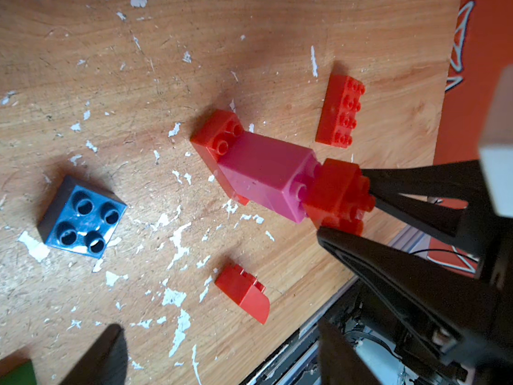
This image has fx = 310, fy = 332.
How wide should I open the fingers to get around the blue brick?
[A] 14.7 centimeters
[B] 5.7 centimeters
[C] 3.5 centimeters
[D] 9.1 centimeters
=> C
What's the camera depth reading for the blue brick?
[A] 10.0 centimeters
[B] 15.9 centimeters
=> B
